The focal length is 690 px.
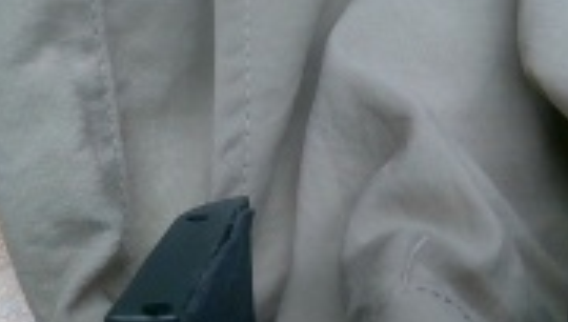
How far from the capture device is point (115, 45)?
0.120m

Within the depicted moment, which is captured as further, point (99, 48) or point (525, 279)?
point (99, 48)

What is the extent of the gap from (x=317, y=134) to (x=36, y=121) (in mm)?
43

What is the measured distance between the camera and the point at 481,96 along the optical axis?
11.7 centimetres

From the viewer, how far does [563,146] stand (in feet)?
0.367

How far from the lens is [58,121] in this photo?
4.35 inches

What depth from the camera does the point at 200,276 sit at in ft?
0.246

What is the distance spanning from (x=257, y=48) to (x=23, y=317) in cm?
5.6

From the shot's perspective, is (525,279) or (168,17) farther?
(168,17)

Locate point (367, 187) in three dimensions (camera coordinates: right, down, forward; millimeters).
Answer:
(13, 4, 103)

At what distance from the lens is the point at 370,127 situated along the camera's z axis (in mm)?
112

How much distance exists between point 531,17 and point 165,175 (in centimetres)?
6.9

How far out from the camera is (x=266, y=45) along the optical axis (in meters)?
0.119

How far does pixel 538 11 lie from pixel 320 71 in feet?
0.131

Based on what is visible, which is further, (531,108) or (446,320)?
(531,108)

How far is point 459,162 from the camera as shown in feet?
0.340

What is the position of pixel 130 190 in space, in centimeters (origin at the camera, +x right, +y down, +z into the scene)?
(-2.3, 0.5, 10.6)

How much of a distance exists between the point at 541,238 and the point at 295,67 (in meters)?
0.049

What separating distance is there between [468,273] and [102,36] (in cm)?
7.1

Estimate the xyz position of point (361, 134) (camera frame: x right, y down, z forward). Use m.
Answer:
(0.013, -0.004, 0.112)

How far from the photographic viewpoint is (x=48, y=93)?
0.373ft
